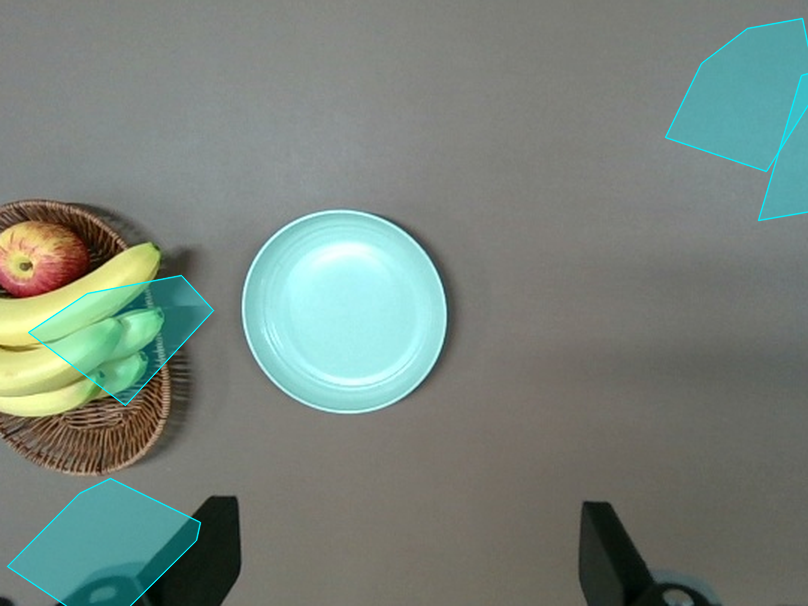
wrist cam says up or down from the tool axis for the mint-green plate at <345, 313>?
up
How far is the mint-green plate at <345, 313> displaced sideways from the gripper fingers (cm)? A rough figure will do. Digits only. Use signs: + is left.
+9
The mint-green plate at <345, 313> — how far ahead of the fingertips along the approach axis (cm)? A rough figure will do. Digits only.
42
